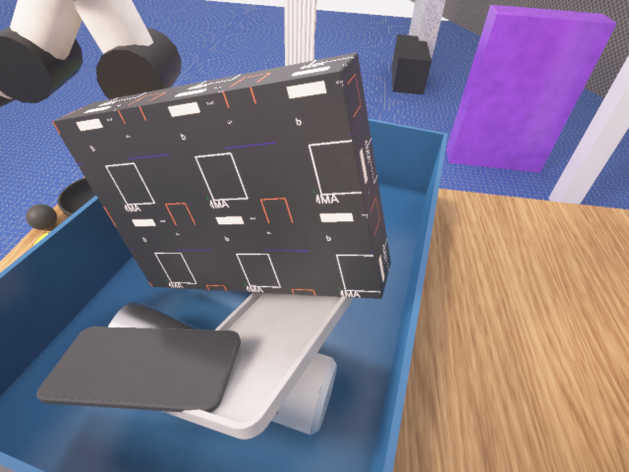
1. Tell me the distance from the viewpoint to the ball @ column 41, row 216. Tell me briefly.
Close to 58.6 cm.
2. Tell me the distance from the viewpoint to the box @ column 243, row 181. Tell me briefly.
Close to 34.1 cm.
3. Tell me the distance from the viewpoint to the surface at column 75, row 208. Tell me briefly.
Close to 62.6 cm.
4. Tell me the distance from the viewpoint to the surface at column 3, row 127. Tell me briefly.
Close to 226.8 cm.
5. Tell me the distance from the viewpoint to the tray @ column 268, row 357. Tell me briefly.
Close to 34.7 cm.
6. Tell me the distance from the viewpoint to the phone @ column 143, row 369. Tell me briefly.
Close to 33.5 cm.
